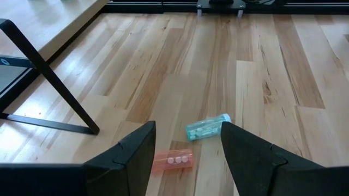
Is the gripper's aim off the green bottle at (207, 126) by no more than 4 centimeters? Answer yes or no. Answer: No.
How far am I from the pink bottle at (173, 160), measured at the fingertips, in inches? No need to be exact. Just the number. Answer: 5
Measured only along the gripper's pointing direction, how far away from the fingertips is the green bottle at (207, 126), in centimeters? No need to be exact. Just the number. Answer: 12
